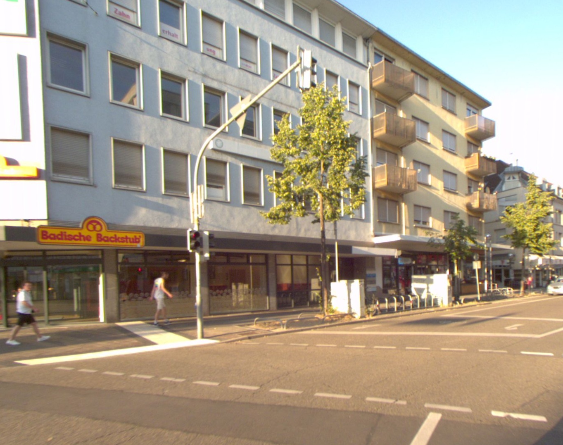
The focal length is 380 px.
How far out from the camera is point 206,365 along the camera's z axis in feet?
24.6

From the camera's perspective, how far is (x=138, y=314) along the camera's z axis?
45.7 ft

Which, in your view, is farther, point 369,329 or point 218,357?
point 369,329

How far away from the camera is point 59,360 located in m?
8.64

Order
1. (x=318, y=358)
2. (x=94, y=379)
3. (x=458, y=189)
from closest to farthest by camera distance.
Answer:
(x=94, y=379) < (x=318, y=358) < (x=458, y=189)

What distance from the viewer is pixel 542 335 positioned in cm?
958

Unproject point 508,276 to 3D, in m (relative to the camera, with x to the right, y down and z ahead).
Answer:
(24.45, 5.78, 38.95)

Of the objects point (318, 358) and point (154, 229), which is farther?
point (154, 229)

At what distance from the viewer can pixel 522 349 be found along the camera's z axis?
7.86 m

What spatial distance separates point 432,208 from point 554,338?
62.2ft

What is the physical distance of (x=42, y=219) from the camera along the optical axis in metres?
12.5

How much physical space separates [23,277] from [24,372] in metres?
17.2

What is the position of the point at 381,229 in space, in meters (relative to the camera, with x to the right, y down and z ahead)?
(6.20, 0.52, 23.23)

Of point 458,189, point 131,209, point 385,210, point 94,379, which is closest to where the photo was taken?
point 94,379

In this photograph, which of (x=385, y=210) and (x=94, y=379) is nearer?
(x=94, y=379)

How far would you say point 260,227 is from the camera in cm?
1774

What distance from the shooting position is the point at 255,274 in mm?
22875

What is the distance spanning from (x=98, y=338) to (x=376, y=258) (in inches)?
639

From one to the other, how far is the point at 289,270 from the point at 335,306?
6942 mm

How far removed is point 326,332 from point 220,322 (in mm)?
4549

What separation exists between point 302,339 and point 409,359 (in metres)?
4.11

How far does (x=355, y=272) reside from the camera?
22556 millimetres

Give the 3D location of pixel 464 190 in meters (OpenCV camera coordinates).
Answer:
(14.65, -2.47, 30.22)
